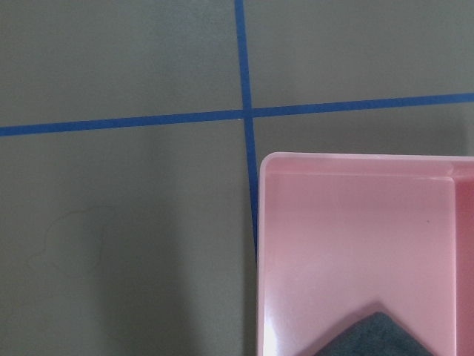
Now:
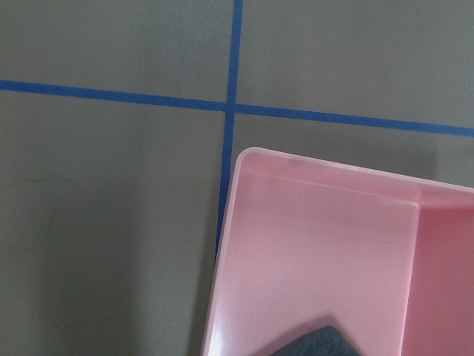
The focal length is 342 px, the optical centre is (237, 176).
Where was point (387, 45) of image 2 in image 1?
[396, 23]
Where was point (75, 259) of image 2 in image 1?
[126, 279]
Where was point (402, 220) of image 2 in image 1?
[438, 197]
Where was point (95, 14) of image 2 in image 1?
[108, 47]
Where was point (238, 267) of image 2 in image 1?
[279, 266]
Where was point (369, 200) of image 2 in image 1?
[401, 182]
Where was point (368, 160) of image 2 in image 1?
[393, 142]
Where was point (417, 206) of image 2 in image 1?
[452, 180]
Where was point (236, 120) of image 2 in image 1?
[255, 124]
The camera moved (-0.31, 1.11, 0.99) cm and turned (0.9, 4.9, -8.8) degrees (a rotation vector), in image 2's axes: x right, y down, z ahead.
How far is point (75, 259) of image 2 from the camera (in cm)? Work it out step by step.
Match in image 1: (126, 279)
Lens distortion: small
Corrected for the turn = (126, 279) rotated by (-0.9, -4.9, 8.8) degrees = (76, 267)
Shift in y = 267 - 259 = 8 px, too small to triangulate
Depth by eye: about 34.4 cm
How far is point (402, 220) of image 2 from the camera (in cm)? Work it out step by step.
Match in image 1: (438, 197)
Lens distortion: small
Corrected for the turn = (438, 197) rotated by (-0.9, -4.9, 8.8) degrees = (395, 228)
Shift in y = 228 - 220 = 8 px, too small to triangulate
Depth by eye: about 39.5 cm
